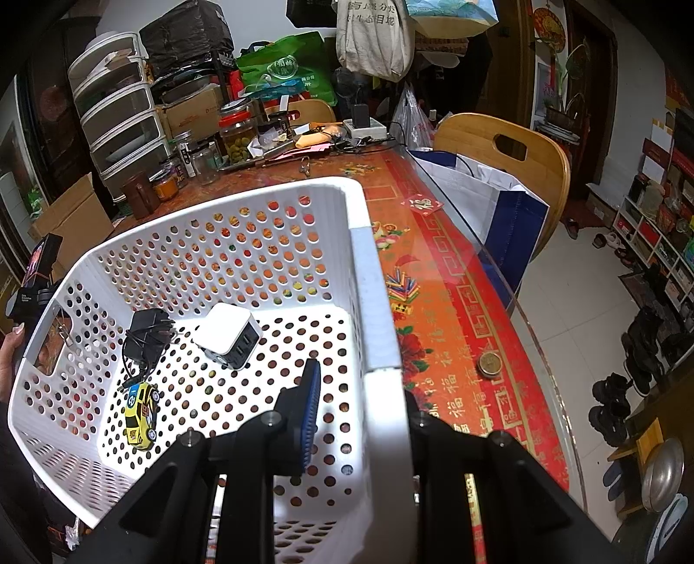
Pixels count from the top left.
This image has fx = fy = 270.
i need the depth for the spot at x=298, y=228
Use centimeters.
Close to 19.3 centimeters.
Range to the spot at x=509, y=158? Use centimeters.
Around 45.8 centimeters.
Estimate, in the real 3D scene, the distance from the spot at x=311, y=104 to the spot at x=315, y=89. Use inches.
Around 3.6 inches.
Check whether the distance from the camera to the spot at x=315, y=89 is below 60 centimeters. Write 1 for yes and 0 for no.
0
